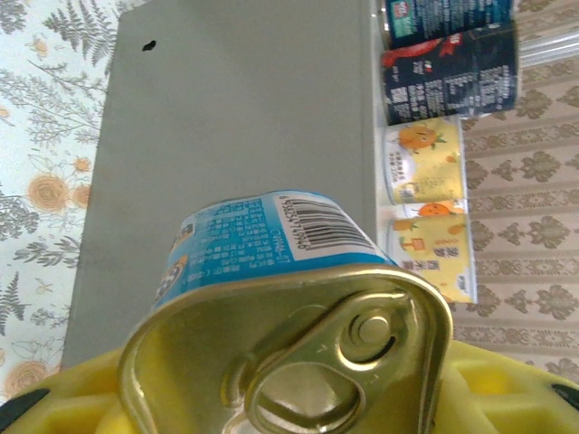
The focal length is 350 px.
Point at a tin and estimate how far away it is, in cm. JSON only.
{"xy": [324, 338], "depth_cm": 6.4}
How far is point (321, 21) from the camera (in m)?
0.325
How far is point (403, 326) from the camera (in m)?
0.066
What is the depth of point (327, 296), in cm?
6.3
